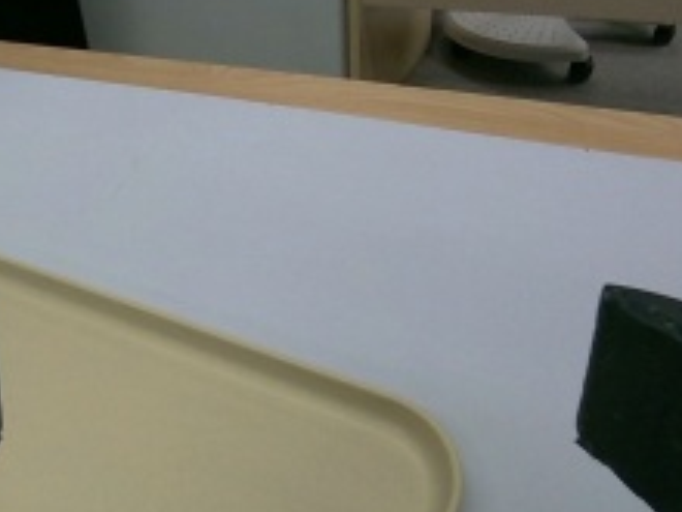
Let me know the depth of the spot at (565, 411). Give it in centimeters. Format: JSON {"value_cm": 25.4}
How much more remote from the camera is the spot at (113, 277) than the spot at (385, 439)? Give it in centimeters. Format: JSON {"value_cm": 7.5}
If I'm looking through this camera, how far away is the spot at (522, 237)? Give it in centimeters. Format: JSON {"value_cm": 33.5}
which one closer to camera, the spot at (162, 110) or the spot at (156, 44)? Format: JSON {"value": "spot at (162, 110)"}
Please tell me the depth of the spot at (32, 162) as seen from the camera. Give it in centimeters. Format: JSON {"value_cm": 40.9}
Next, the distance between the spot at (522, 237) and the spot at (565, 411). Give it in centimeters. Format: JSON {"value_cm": 10.3}
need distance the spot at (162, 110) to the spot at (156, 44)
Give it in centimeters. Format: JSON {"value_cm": 122.8}
